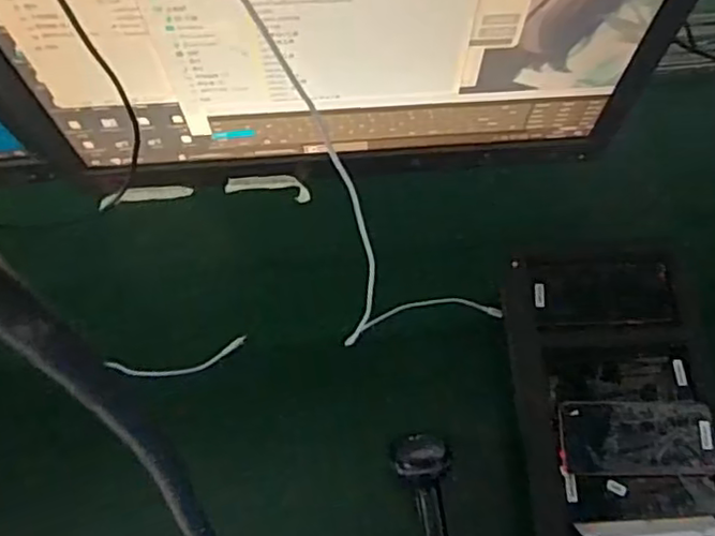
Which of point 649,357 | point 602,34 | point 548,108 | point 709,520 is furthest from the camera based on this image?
point 649,357

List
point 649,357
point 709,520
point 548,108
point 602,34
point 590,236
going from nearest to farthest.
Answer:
1. point 602,34
2. point 548,108
3. point 709,520
4. point 649,357
5. point 590,236

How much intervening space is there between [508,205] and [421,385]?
265mm

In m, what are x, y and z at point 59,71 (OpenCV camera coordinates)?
(-0.157, -0.104, 0.375)

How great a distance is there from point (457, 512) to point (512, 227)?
14.51 inches

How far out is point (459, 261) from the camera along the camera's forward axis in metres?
0.916

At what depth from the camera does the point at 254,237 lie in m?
0.907

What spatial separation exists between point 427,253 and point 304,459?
12.56 inches

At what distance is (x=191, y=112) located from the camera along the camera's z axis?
0.415 meters

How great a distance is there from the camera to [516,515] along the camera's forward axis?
0.796 meters

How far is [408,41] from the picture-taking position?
372mm

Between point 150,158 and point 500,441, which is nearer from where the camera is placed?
point 150,158

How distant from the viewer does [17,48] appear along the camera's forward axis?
0.357 m

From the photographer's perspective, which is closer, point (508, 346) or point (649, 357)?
point (649, 357)

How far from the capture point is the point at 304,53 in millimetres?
375

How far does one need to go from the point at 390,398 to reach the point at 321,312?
148 mm

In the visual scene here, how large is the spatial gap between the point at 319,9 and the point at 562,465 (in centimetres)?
54.3

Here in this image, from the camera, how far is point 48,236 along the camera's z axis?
80.0 cm

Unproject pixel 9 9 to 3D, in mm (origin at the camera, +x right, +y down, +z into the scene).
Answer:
(-162, -121, 333)

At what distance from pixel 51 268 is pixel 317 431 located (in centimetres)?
37.8

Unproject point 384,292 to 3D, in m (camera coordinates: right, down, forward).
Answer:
(0.039, 0.034, 0.950)

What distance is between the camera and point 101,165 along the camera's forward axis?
46.1 cm

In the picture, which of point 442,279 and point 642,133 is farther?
point 442,279
